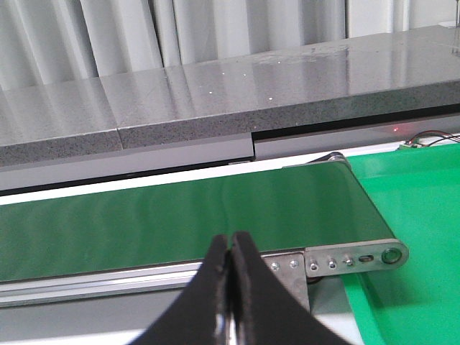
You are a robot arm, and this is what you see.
Input: In this image, how far are the gripper's fingertips from the green tray at (407, 305), in centimetres?
Output: 26.2 cm
